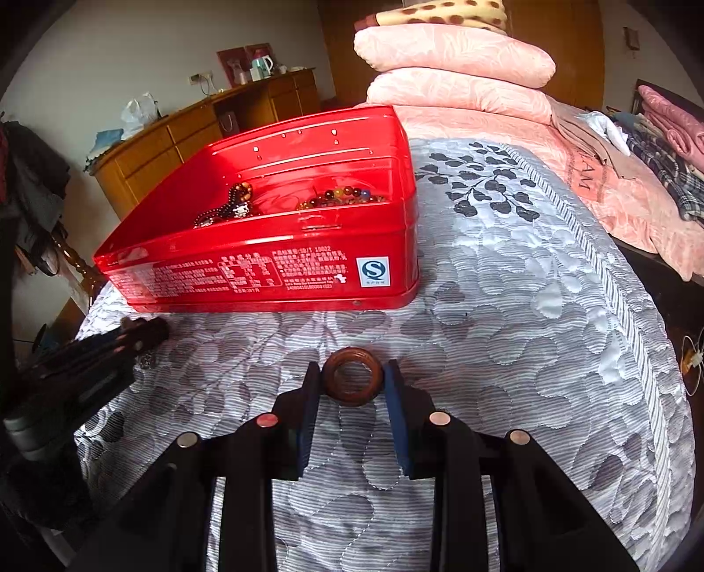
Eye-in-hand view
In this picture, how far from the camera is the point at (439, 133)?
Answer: Judging by eye, the point at (439, 133) is 22.7 in from the camera.
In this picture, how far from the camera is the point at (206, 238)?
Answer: Judging by eye, the point at (206, 238) is 4.7 in from the camera.
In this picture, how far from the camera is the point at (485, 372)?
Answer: Judging by eye, the point at (485, 372) is 4.6 in from the camera.
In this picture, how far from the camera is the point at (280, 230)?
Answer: Judging by eye, the point at (280, 230) is 4.5 in from the camera.
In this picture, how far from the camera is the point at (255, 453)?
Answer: Judging by eye, the point at (255, 453) is 2.4 in from the camera.
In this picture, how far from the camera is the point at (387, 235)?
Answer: Judging by eye, the point at (387, 235) is 4.5 in from the camera.
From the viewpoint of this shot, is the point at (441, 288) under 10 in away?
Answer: yep
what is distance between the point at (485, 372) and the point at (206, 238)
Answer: The distance from the point at (485, 372) to the point at (206, 238) is 6.1 in.
